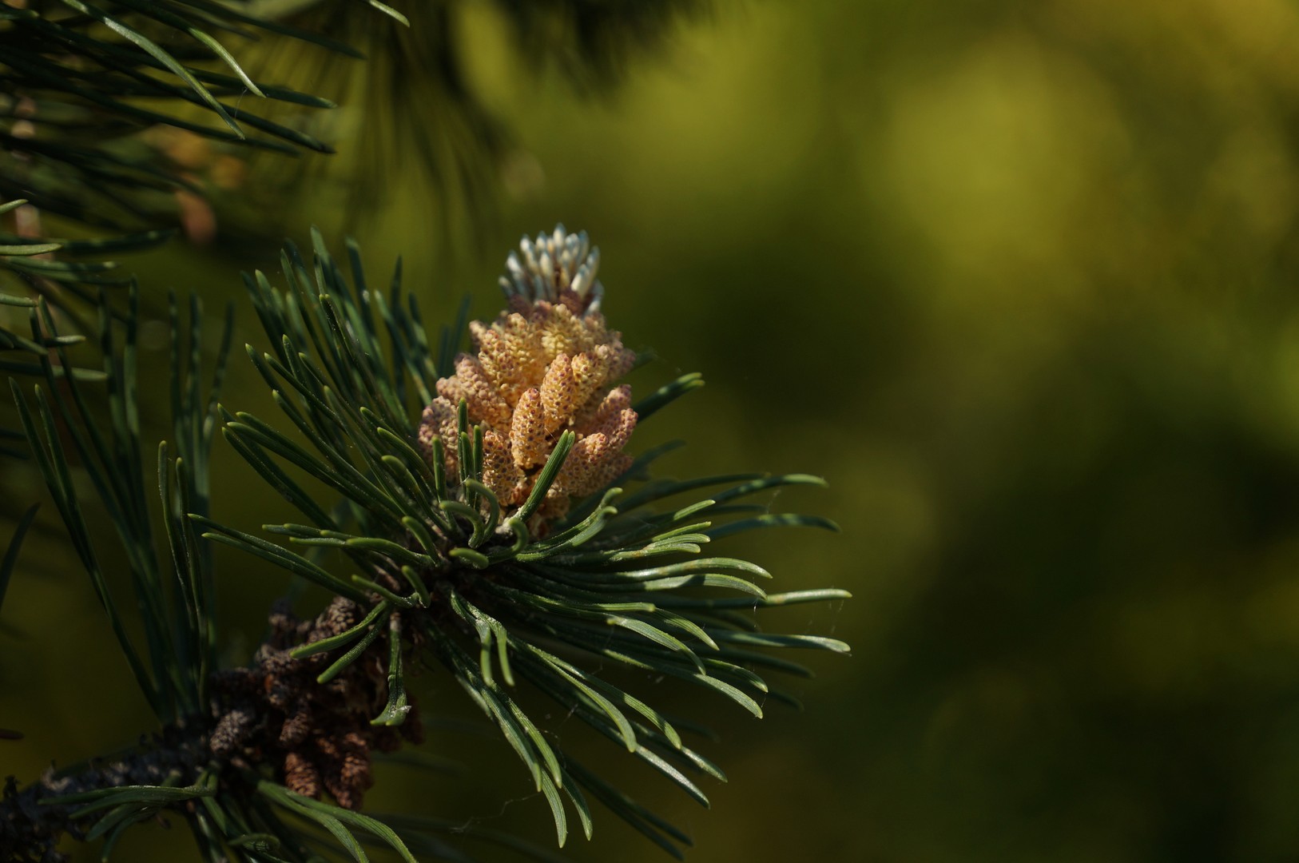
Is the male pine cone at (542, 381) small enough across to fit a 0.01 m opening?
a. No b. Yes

a. No

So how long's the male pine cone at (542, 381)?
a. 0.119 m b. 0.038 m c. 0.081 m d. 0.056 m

b. 0.038 m

